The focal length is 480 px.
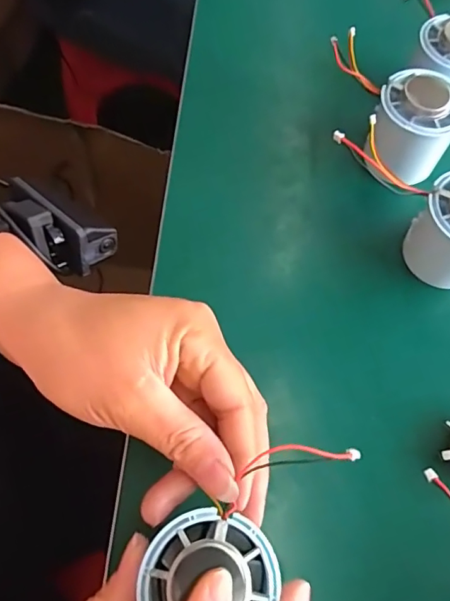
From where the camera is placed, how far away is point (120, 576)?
19.9cm

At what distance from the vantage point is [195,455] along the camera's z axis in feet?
0.674

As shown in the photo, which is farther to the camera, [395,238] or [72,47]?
[72,47]

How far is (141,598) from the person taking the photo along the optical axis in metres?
0.187

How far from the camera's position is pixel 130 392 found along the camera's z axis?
0.660ft

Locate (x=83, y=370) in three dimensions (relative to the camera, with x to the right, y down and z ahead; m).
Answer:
(-0.057, 0.029, 0.201)

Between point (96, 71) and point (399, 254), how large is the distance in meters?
0.685

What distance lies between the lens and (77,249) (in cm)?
27.8

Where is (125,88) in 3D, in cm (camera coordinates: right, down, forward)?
(-16.6, -35.8, 83.1)

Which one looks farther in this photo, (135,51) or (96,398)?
(135,51)

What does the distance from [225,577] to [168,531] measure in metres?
0.030

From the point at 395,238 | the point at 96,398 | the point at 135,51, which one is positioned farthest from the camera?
the point at 135,51

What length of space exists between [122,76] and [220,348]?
74.3 centimetres

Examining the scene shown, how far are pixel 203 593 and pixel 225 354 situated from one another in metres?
0.092

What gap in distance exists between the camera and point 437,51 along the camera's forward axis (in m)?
0.318

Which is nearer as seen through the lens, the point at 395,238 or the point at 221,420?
the point at 221,420

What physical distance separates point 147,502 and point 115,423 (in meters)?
0.038

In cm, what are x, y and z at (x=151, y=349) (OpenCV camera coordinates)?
(-3.1, 2.1, 20.8)

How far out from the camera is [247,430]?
0.210 m

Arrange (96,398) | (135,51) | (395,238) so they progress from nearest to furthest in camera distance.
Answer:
(96,398)
(395,238)
(135,51)

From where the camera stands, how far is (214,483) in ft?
0.670

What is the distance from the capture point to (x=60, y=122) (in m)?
0.771
